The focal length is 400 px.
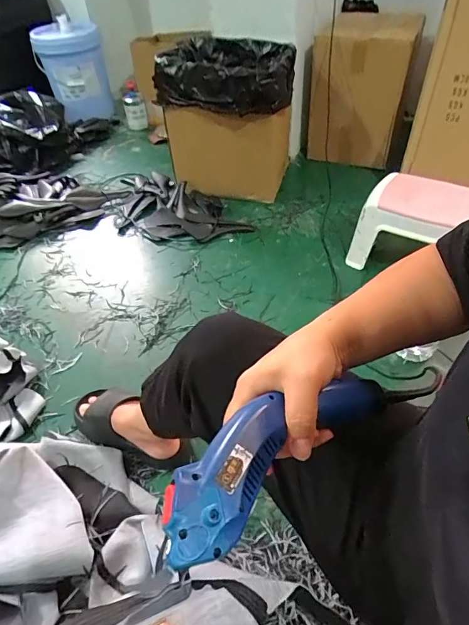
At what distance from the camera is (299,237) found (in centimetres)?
129.7

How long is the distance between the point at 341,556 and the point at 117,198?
1365mm

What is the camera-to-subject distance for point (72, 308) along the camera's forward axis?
3.640ft

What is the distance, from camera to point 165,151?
5.758ft

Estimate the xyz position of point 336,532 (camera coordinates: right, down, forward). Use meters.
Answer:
(0.104, 0.224, 0.408)

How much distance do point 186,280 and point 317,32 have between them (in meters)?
1.00

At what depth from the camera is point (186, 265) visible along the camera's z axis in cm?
121.8

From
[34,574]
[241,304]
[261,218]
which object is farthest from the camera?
[261,218]

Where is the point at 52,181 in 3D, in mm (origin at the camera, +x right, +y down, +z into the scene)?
(-665, -478, 1481)

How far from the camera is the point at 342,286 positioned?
3.665 feet

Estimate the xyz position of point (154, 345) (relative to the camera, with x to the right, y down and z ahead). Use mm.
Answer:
(-197, 81, 1002)

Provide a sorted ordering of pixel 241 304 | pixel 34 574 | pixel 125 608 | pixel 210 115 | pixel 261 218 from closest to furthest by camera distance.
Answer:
1. pixel 125 608
2. pixel 34 574
3. pixel 241 304
4. pixel 210 115
5. pixel 261 218

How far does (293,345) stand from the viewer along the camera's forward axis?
329 mm

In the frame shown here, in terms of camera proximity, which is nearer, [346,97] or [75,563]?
[75,563]

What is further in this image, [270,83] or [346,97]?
[346,97]

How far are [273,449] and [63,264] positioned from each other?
1.12 meters

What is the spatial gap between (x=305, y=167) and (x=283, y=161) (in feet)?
0.80

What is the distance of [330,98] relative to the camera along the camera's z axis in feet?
4.67

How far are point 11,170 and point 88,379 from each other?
1074 millimetres

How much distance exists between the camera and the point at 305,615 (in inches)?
23.58

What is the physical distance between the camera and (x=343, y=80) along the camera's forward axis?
139.4cm

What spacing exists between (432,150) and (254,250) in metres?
0.63
